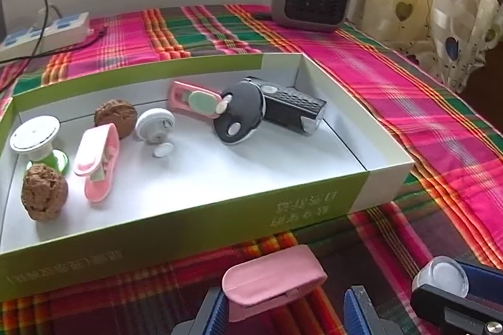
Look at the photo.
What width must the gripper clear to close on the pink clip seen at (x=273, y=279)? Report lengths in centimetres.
Approximately 2.2 centimetres
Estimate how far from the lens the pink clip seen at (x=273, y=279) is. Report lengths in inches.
Approximately 4.7 inches
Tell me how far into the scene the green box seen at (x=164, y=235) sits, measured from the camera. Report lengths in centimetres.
Approximately 12.3 centimetres
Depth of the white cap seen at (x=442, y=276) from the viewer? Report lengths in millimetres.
Approximately 144 millimetres
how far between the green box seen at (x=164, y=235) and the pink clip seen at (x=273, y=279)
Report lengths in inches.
Approximately 1.9 inches
